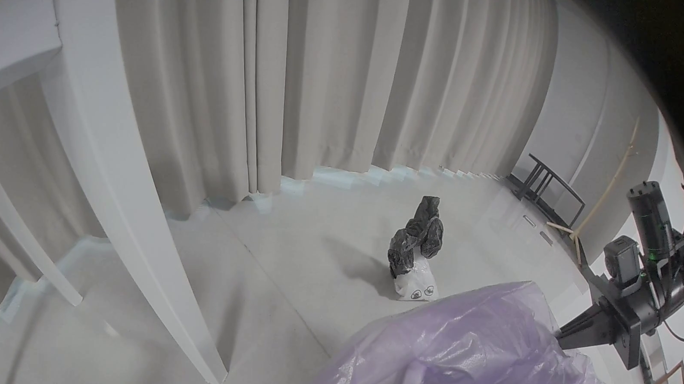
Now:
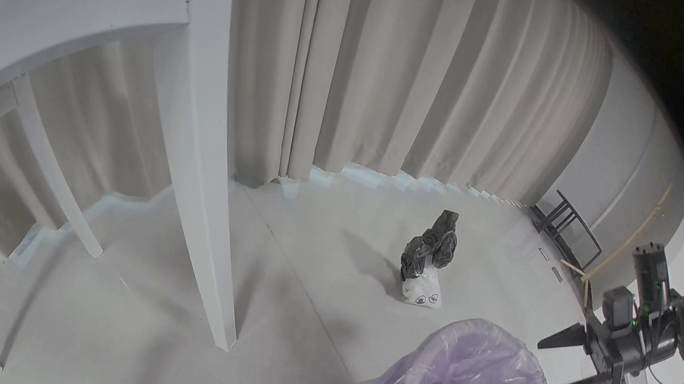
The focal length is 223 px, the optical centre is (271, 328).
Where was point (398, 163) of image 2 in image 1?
[367, 158]
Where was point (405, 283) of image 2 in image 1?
[397, 281]
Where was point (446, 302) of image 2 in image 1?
[442, 290]
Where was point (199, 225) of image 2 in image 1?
[144, 268]
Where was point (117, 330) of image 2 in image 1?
[105, 379]
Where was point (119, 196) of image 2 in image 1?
[93, 239]
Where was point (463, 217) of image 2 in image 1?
[444, 200]
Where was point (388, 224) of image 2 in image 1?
[368, 221]
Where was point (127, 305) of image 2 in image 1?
[112, 351]
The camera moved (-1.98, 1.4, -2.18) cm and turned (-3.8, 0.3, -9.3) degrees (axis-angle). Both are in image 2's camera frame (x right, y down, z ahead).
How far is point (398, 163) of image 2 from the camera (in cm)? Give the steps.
Match in image 1: (367, 158)
Lens distortion: too large to triangulate
Estimated depth: about 60.8 cm
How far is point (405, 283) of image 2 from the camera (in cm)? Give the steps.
Match in image 1: (397, 281)
Lens distortion: too large to triangulate
Estimated depth: about 41.6 cm
